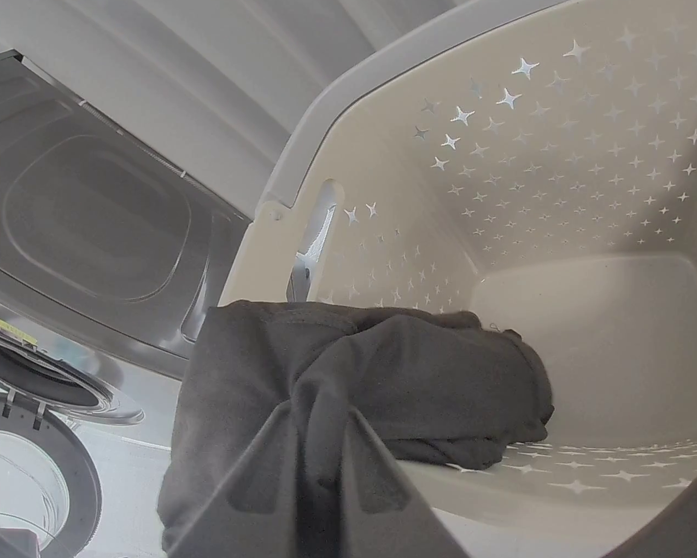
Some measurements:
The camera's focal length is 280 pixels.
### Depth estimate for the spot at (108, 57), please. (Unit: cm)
approx. 32.1 centimeters

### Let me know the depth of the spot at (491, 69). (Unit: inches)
approx. 6.5 inches

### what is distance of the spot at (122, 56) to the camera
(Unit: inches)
approx. 13.3 inches

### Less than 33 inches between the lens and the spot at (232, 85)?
yep

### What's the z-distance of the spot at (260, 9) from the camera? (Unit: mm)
approx. 378 millimeters

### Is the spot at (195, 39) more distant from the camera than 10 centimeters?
yep

